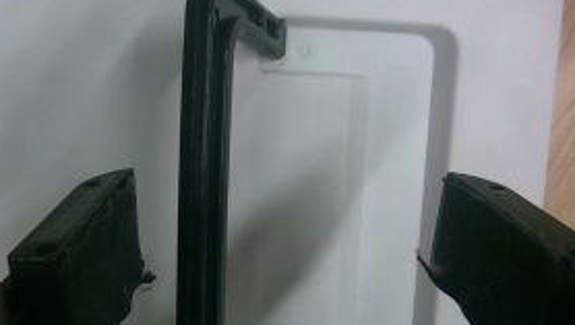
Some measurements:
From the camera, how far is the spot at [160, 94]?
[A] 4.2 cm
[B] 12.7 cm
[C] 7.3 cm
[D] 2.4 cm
[B]
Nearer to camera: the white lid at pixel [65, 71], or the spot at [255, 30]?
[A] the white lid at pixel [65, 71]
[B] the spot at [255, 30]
[B]
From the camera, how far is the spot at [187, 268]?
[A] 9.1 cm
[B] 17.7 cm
[A]
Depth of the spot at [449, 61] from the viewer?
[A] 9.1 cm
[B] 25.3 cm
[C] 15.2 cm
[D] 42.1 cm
[C]
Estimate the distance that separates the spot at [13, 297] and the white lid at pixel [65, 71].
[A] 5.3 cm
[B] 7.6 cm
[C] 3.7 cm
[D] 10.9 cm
[B]
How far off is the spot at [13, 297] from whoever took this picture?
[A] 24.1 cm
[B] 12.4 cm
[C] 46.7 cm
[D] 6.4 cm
[D]
